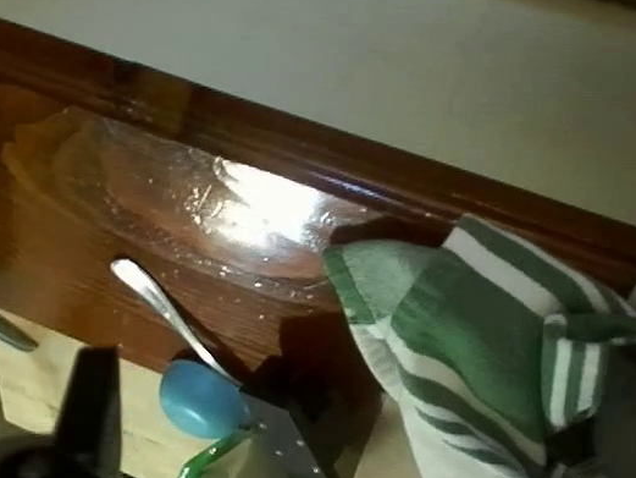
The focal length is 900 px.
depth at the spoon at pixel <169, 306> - 24 inches
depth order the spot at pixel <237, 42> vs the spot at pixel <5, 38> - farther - The spot at pixel <237, 42>
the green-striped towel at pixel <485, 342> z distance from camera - 17 inches
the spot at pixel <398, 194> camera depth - 19 inches
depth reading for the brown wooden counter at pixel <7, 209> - 24 inches
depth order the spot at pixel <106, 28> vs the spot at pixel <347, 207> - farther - The spot at pixel <106, 28>
